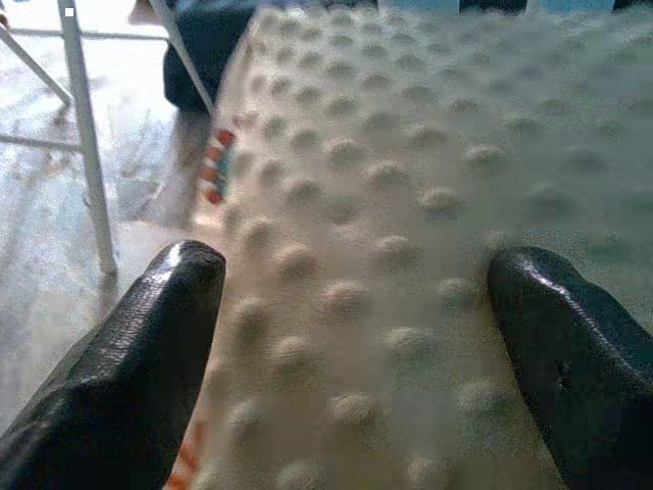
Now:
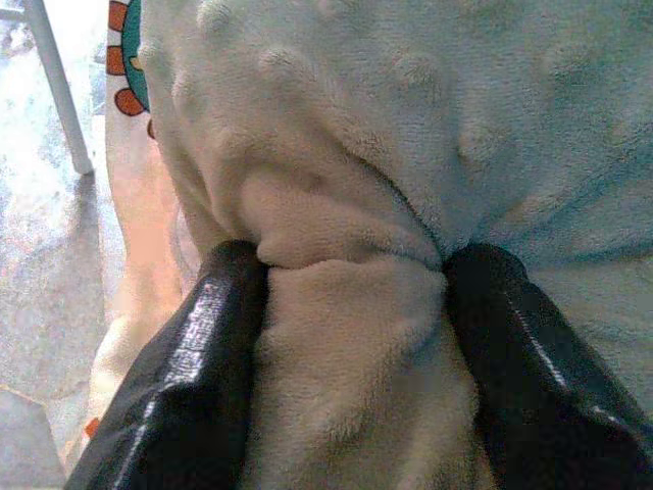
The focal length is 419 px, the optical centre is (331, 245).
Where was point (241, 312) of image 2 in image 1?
on the gripper
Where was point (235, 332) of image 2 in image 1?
on the gripper
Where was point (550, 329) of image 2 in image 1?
on the gripper
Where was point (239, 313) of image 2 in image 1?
on the gripper
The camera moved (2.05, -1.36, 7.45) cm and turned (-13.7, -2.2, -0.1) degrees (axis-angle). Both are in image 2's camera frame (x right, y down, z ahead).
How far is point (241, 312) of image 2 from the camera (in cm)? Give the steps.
Same point in image 1: it moves with the camera, so can't triangulate
Estimated depth ≈ 7.3 cm
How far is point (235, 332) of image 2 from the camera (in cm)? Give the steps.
Same point in image 1: it moves with the camera, so can't triangulate
Estimated depth ≈ 6.9 cm
